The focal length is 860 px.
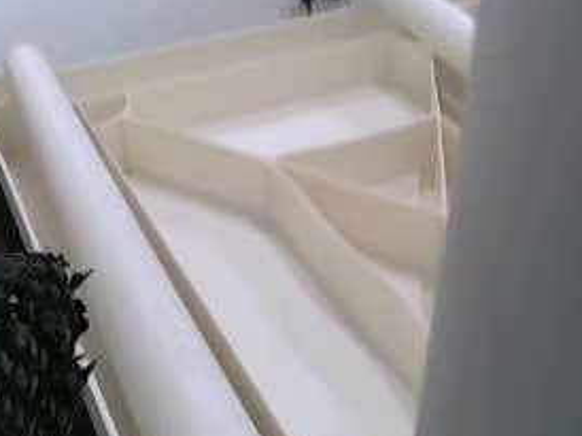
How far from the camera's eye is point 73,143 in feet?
1.192

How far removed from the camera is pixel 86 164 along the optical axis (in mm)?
351

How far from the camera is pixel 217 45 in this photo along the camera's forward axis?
46.3cm

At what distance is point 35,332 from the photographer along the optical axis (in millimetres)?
86

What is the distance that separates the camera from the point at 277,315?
31.0 cm

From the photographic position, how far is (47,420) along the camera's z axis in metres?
0.085

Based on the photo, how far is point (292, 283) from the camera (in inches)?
12.87

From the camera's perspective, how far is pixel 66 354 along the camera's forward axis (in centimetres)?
9.2

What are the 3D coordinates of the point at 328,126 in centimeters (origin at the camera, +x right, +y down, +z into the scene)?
(1.9, -4.7, 45.2)

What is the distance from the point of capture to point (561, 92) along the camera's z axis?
9.6 centimetres
